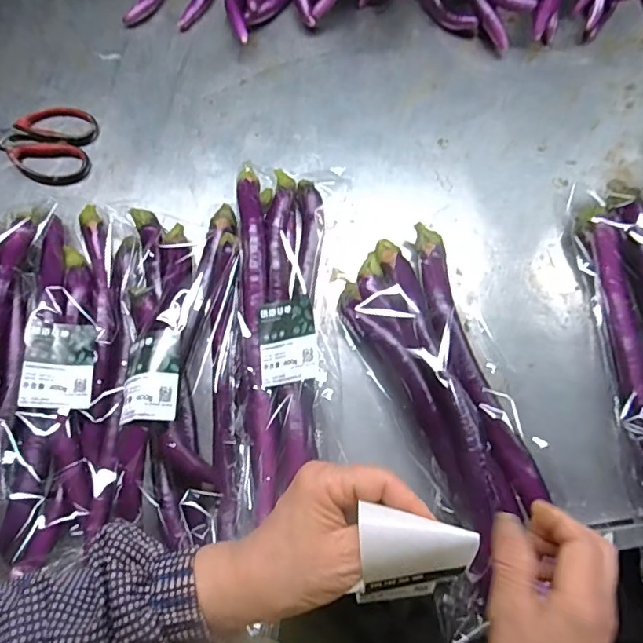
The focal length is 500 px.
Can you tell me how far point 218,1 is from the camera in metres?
0.650

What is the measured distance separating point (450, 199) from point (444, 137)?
82 mm

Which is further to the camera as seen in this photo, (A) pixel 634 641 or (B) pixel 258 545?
(A) pixel 634 641

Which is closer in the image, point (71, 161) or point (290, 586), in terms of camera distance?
point (290, 586)

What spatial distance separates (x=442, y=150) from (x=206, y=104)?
29.4 cm

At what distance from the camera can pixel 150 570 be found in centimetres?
28.1

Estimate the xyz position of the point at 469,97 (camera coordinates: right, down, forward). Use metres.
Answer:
(0.182, -0.279, 0.640)

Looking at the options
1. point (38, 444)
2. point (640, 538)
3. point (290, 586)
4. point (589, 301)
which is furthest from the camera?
point (589, 301)

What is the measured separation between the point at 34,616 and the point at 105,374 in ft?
0.826

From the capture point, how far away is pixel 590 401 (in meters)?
0.534

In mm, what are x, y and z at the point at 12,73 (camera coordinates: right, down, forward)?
(-388, -309, 610)

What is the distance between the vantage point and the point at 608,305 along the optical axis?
21.94 inches

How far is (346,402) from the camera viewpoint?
0.531 meters

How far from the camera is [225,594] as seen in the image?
0.893 feet

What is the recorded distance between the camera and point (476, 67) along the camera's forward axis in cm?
65.4

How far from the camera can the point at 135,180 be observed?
1.903ft

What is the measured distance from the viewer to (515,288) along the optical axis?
579 mm

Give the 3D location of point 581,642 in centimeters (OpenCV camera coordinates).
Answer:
(15.3, 19.1, 30.5)

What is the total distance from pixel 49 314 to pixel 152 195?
18.4 centimetres

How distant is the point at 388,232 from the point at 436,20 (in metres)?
0.306

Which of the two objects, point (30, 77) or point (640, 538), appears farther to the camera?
point (30, 77)

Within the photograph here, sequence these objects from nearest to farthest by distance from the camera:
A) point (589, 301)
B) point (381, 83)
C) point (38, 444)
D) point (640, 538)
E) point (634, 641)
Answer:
1. point (38, 444)
2. point (640, 538)
3. point (589, 301)
4. point (381, 83)
5. point (634, 641)

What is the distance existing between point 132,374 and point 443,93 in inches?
19.78
